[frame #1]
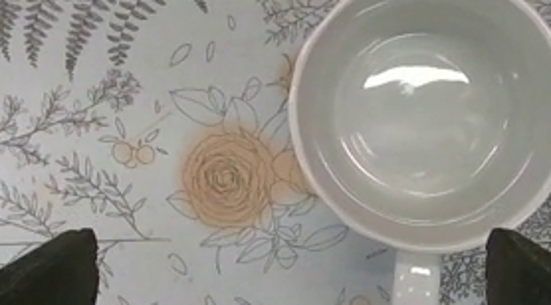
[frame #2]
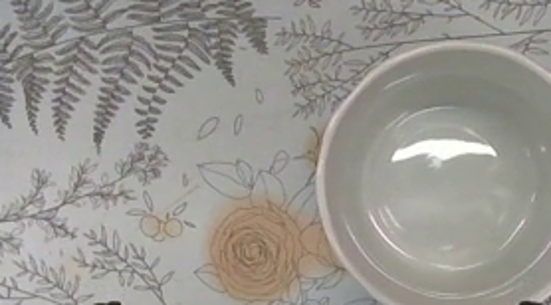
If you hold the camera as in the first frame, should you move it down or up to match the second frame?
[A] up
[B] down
[A]
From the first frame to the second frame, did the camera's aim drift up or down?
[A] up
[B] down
[A]
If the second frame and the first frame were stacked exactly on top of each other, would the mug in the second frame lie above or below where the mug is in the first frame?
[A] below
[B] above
[A]
